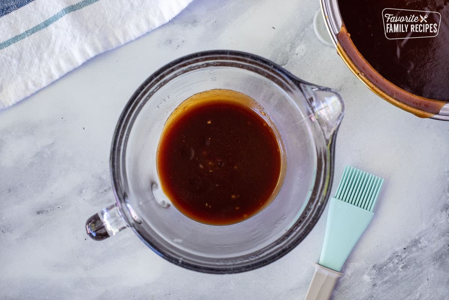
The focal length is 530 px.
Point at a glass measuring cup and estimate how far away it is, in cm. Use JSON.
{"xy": [256, 232], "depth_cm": 46.4}
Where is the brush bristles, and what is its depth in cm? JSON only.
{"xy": [359, 188], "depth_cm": 49.8}
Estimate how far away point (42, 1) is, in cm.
48.9
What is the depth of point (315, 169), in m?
0.45
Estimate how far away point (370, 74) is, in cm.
45.2
